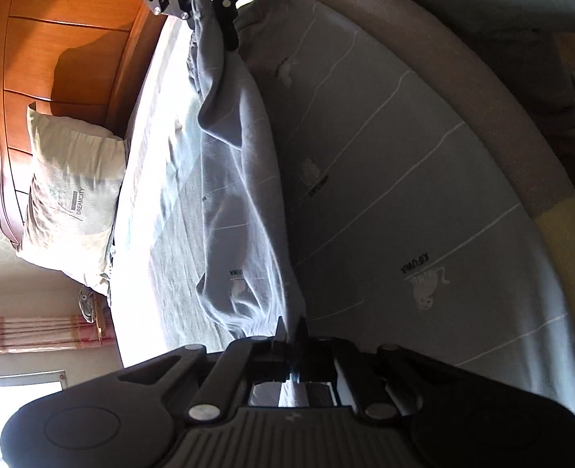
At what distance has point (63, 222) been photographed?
2.374ft

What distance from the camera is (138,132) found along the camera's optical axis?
0.627 m

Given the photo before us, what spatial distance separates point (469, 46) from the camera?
0.370 feet

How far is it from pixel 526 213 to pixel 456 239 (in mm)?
38

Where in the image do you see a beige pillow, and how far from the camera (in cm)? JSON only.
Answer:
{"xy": [74, 198], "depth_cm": 68.0}

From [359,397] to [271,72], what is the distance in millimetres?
248

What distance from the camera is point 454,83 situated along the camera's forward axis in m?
0.122

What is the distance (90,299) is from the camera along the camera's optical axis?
150.8 cm

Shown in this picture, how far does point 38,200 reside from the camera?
661mm

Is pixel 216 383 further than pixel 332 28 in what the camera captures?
No

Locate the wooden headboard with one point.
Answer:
[66,41]

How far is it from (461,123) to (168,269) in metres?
0.436

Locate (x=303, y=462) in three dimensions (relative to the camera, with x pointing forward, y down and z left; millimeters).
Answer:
(42, 41, -3)

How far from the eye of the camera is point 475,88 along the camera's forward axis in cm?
11.3

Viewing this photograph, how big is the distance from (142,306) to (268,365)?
0.638 metres

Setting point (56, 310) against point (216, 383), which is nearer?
point (216, 383)

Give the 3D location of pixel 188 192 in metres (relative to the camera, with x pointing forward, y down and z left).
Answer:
(0.368, -0.054, 0.126)

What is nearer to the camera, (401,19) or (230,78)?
(401,19)

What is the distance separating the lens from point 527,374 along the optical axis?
0.094 m
